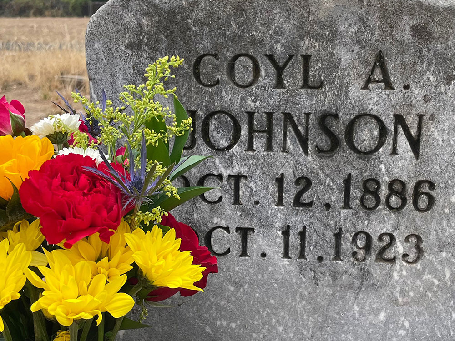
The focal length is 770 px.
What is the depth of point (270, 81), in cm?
75.8
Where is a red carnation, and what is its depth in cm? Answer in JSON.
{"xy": [72, 200], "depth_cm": 48.0}
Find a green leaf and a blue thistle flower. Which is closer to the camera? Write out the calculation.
Green leaf: pixel (183, 137), depth ≈ 60.9 cm
Blue thistle flower: pixel (135, 179), depth ≈ 50.9 cm
Depths: 50.9 < 60.9
Answer: blue thistle flower
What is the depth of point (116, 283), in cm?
49.1
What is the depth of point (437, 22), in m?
0.73
